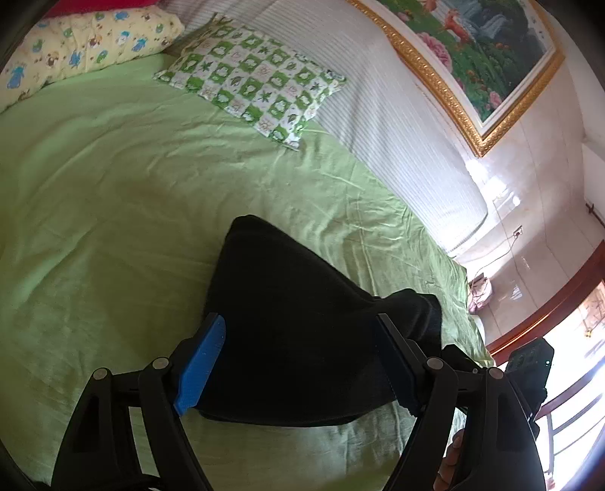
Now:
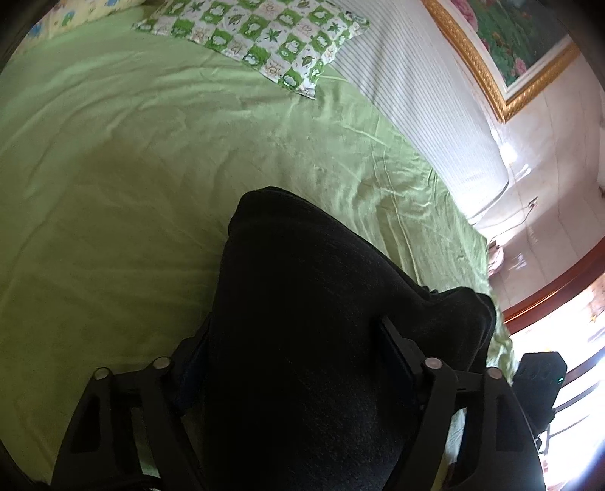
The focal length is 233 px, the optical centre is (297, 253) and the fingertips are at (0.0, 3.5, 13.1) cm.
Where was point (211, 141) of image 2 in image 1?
[215, 185]
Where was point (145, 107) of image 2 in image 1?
[170, 156]
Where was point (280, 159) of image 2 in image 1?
[263, 200]
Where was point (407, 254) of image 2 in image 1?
[366, 276]
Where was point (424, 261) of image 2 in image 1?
[384, 282]
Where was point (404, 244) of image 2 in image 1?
[365, 268]
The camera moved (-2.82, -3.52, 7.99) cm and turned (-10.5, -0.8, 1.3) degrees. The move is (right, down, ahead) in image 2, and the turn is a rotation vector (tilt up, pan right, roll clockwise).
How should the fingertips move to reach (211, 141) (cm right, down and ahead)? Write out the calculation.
In image 1: (215, 185)
Lens distortion: too large to triangulate
Estimated depth ≈ 16.9 cm
Right of the camera ≈ -7.2 cm
Down from the camera ≈ -9.4 cm
Offset = (right, down, depth) - fingertips = (-7.2, -9.4, 16.9) - (0.0, 3.5, 13.1) = (-7.2, -12.9, 3.8) cm
Would the fingertips close on that exact spot? no
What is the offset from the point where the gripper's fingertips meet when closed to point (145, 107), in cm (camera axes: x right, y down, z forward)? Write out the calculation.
In image 1: (170, 156)
Lens distortion: too large to triangulate
Estimated depth ≈ 13.8 cm
Right of the camera ≈ -13.0 cm
Down from the camera ≈ -12.5 cm
Offset = (right, down, depth) - fingertips = (-13.0, -12.5, 13.8) - (0.0, 3.5, 13.1) = (-13.0, -16.0, 0.7) cm
Would the fingertips close on that exact spot? no
